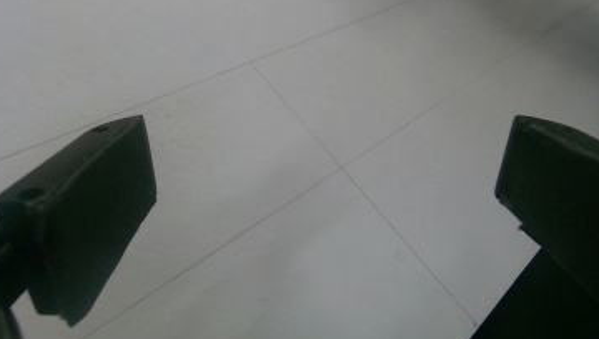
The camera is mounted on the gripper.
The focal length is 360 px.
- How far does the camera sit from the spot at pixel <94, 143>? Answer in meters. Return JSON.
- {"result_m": 0.07}
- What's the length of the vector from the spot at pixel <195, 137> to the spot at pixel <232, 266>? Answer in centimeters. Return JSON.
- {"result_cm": 7}
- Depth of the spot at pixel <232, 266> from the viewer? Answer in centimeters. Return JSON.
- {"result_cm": 17}
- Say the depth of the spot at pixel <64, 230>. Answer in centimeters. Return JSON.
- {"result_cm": 6}
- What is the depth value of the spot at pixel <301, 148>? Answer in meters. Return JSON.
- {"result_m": 0.21}
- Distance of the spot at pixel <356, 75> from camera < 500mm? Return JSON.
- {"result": true}
